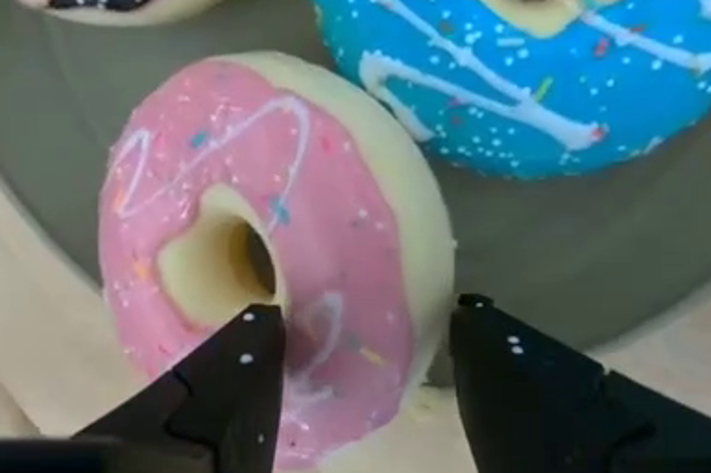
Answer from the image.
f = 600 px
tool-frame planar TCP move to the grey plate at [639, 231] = 6 centimeters to the right, 1 centimeter up
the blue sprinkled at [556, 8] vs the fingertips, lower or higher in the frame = higher
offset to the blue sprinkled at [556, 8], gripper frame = 3 centimeters to the right, 5 centimeters up, 2 centimeters forward
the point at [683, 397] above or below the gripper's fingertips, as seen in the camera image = below
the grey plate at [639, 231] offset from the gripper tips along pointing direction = 2 centimeters
